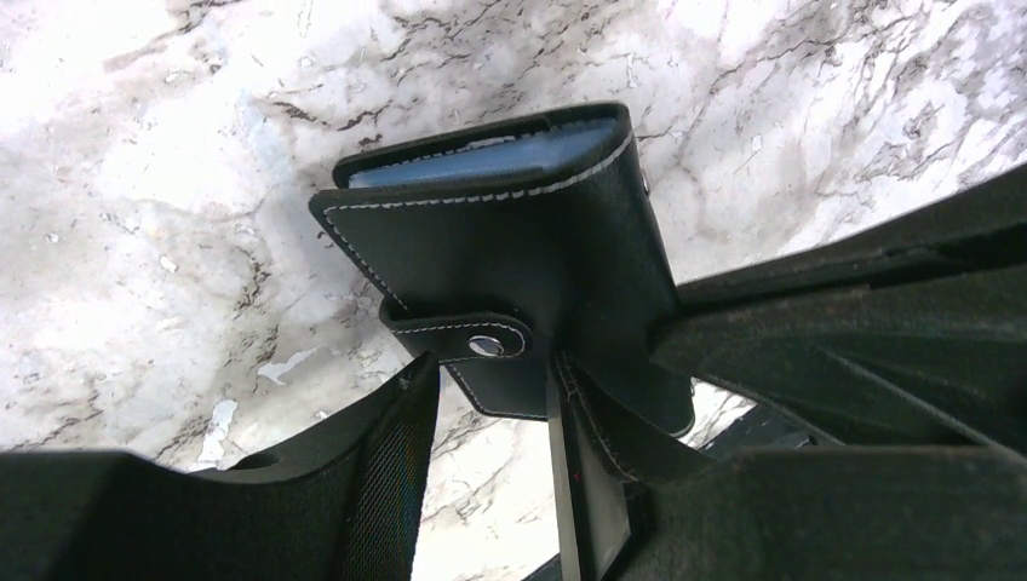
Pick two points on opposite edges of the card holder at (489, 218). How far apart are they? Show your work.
Physical size ≈ 7.6 cm
Edge pixels: (384, 323), (667, 260)
Apparent size = √((667 − 384)² + (323 − 260)²) = 290 px
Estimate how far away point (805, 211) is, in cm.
26.6
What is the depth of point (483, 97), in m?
0.163
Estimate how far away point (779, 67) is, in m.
0.219
